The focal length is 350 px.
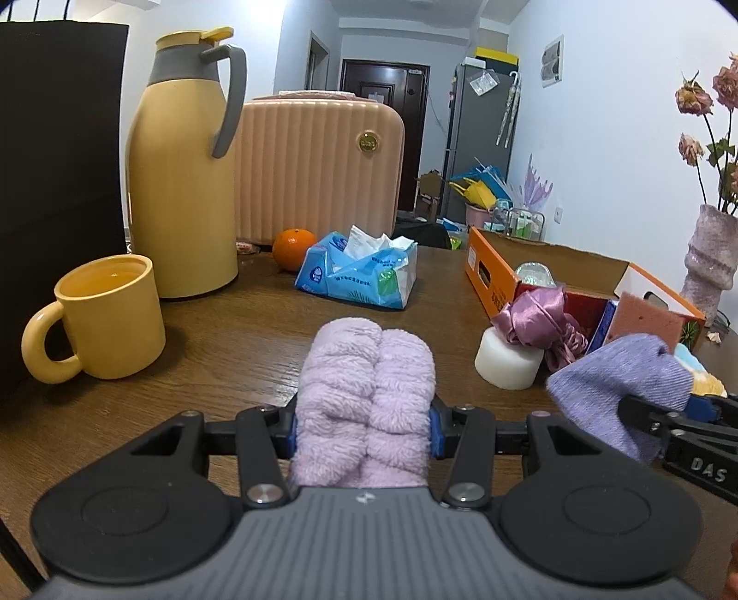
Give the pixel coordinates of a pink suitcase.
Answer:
(318, 166)

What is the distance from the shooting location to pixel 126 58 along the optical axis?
80.77 inches

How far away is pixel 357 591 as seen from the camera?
3.6cm

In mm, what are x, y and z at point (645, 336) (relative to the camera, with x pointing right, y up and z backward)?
(198, -20, -186)

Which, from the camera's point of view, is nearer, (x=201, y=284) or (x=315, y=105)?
(x=201, y=284)

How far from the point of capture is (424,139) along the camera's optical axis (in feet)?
14.127

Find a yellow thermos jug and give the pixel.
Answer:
(184, 175)

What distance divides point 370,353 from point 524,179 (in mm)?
2686

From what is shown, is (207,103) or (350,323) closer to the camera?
(350,323)

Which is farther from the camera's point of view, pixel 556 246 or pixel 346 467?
pixel 556 246

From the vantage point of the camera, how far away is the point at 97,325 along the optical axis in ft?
0.671

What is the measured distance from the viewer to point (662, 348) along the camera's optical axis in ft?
0.552

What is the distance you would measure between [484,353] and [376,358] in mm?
185

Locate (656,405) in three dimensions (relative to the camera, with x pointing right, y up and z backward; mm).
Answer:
(178, -60, -149)

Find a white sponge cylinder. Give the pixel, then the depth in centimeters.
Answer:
(507, 364), 27.1 centimeters

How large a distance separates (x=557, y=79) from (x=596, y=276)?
1939mm

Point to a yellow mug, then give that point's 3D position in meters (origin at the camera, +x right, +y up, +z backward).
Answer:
[110,318], at (-0.196, -0.008, -0.211)

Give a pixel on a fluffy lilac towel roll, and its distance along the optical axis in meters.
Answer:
(364, 392), 0.118 meters

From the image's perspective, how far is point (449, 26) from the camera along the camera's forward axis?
321.7cm

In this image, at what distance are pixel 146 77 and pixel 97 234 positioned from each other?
10.815ft

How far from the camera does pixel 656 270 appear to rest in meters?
0.874

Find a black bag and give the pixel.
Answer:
[55, 184]

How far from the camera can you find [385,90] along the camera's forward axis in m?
4.052
